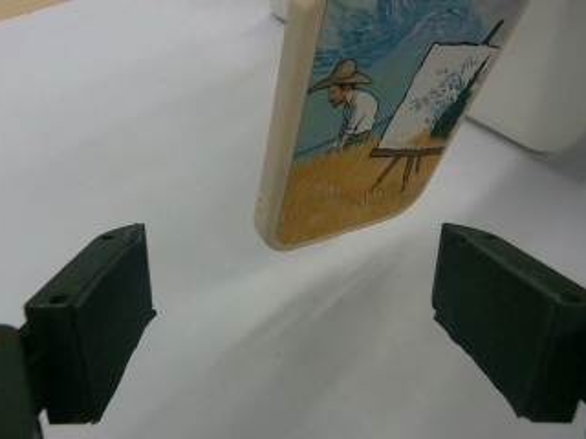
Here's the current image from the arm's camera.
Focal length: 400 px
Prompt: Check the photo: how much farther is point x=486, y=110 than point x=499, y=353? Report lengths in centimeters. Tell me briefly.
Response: Point x=486, y=110 is 18.9 centimetres farther back.

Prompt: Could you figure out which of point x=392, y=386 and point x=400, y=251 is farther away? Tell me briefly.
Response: Point x=400, y=251 lies farther out.

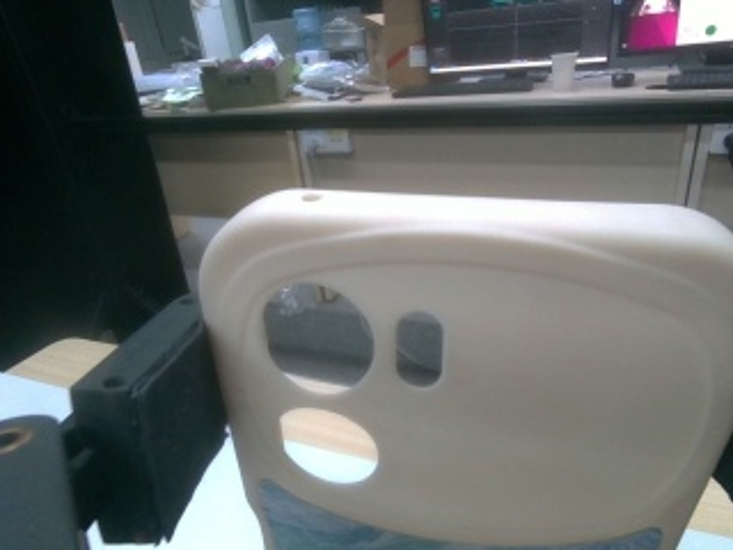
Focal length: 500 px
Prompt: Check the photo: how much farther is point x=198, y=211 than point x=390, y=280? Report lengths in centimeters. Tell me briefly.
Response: Point x=198, y=211 is 196.0 centimetres farther back.

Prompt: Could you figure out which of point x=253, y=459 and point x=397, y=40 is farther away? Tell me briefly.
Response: Point x=397, y=40 lies farther out.

